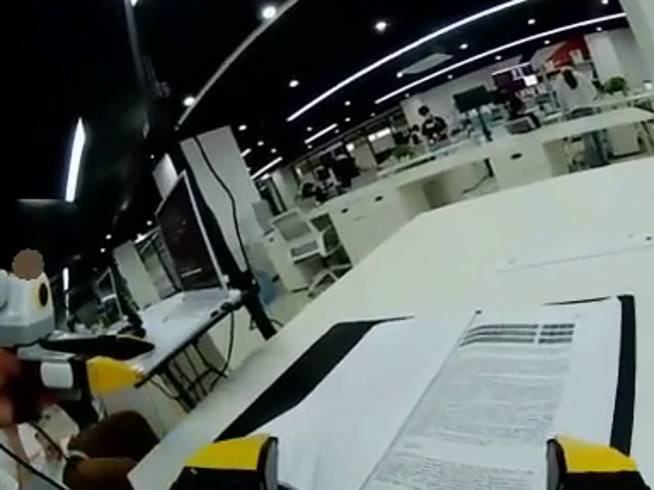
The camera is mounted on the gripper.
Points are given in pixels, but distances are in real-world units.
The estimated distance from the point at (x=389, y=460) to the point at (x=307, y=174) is 5.48 m.
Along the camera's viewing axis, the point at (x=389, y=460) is 0.26 m out.
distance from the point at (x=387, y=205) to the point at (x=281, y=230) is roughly 1.26 m
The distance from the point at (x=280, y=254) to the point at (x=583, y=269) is 3.43 m.
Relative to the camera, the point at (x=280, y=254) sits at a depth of 3.72 m.
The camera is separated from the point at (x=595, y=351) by 0.25 m.
